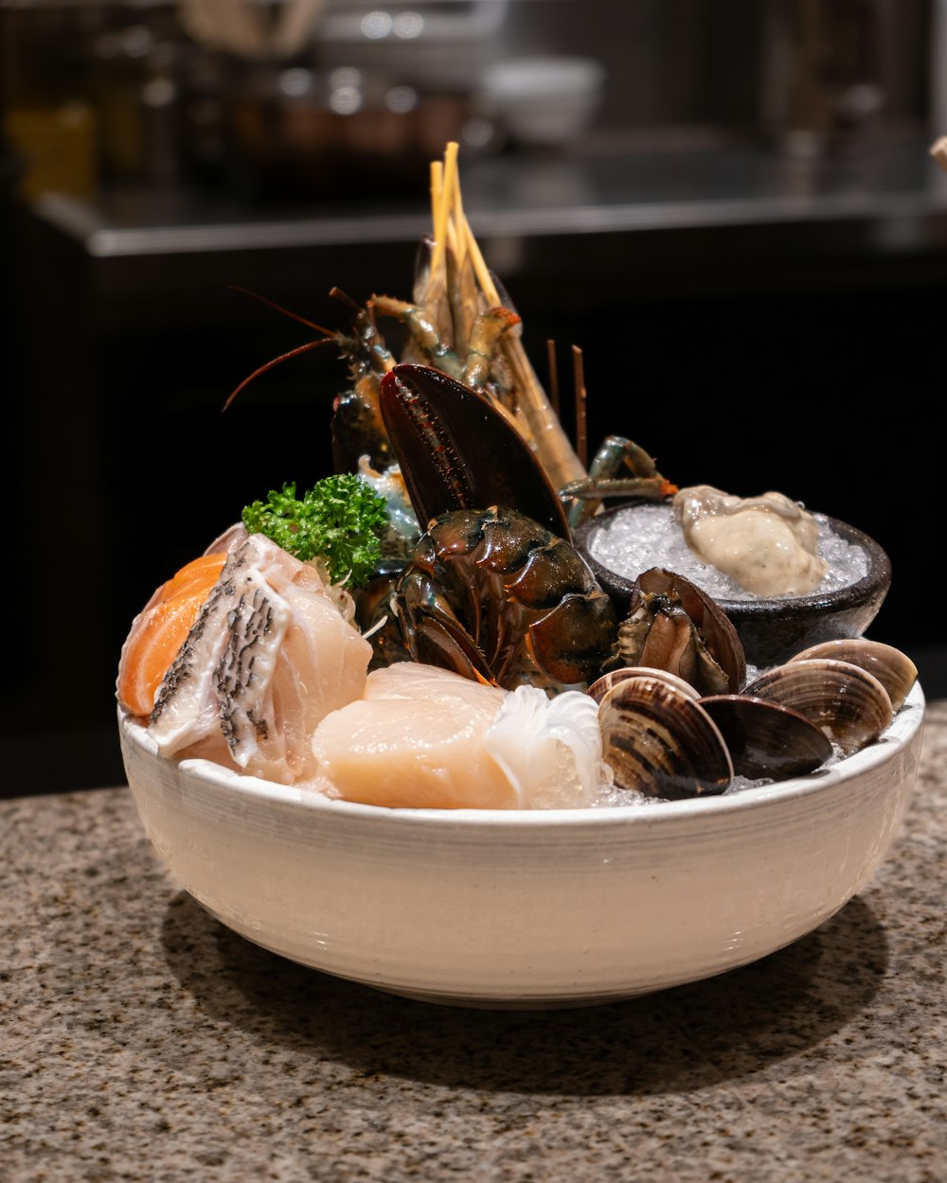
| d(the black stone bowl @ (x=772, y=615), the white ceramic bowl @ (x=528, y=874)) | 145 millimetres |
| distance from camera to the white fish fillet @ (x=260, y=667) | 688 millimetres |
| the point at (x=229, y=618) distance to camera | 703 millimetres |
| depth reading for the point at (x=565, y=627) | 733 millimetres |
